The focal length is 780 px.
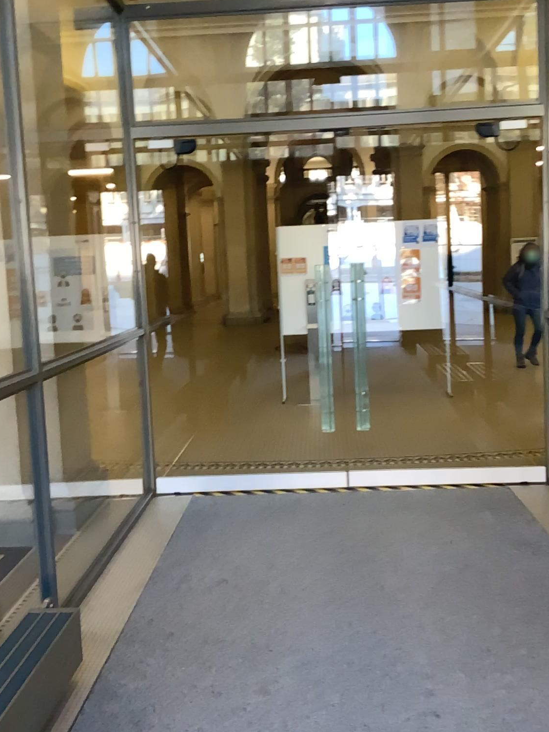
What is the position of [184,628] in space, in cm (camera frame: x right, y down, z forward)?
(-39, 113, 342)

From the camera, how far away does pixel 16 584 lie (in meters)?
3.84

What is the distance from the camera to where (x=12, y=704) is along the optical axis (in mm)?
2403

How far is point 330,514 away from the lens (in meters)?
4.73

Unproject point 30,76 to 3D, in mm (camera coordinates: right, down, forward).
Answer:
(-1395, -1658, 4384)

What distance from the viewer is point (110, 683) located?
2998 millimetres

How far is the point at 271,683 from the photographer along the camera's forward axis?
9.70 feet

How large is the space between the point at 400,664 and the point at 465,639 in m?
0.33

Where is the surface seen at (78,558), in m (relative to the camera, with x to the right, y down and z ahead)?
(-1.01, 0.99, 4.09)

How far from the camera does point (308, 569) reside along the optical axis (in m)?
3.96

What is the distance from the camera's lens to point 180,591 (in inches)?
149

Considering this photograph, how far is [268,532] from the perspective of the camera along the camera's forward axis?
4512 millimetres

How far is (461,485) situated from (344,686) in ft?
7.49

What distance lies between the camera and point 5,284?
15.0ft
